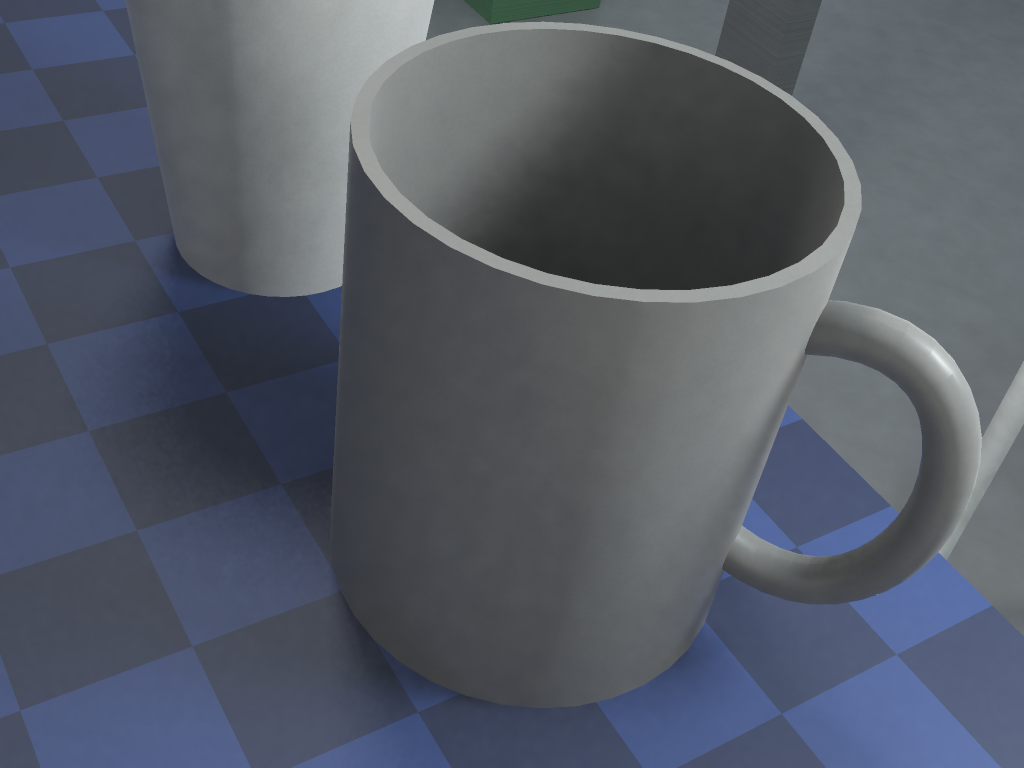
From the lens, the mug seen at (586,409) is about 7.8 inches away.
From the lens, the point at (1012,583) is about 59.9 inches away.
From the lens, the point at (291,55) is about 11.2 inches away.
From the lens, the point at (510,101) is about 10.0 inches away.
From the lens, the point at (166,249) is about 13.8 inches away.
From the lens, the point at (514,468) is about 8.3 inches away.
From where the picture was taken, the point at (464,161) is about 10.2 inches away.
Between the mug seen at (586,409) and the point at (965,531), the distance is 59.2 inches.
